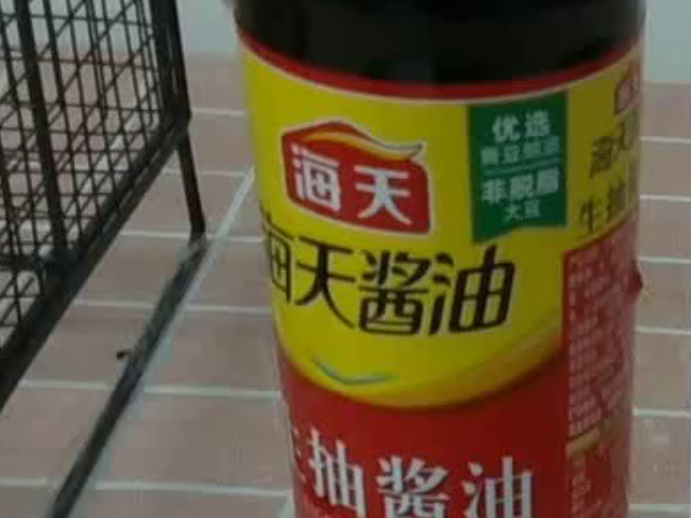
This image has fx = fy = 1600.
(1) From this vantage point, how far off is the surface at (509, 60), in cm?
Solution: 21.9 cm
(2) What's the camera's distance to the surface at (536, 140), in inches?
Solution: 8.9 in
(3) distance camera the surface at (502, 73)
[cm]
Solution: 22.0 cm
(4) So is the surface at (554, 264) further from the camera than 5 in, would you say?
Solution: yes
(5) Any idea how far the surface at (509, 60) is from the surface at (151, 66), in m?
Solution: 0.301 m
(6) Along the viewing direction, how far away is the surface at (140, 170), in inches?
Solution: 18.0 in
